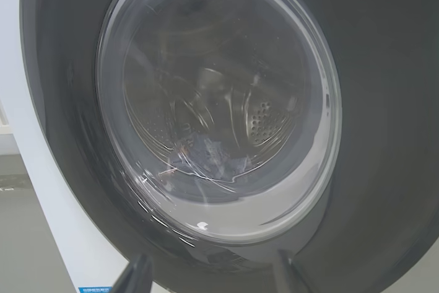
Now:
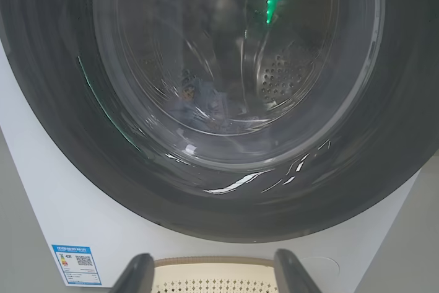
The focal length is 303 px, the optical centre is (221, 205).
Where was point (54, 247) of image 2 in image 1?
[80, 289]
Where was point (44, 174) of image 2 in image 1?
[70, 224]
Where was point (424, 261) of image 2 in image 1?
[424, 271]
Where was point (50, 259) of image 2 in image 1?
out of view
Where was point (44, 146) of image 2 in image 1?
[69, 200]
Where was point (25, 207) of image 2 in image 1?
[47, 257]
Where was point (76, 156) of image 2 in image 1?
[97, 205]
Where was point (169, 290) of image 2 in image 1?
out of view
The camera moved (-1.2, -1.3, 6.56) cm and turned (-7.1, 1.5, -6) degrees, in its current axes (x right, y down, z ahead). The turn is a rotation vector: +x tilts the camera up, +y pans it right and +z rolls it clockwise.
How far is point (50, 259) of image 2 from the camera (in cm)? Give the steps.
In image 1: out of view, so can't triangulate
Estimated depth ≈ 64.0 cm
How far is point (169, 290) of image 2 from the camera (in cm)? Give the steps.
In image 1: out of view, so can't triangulate
Estimated depth ≈ 50.9 cm
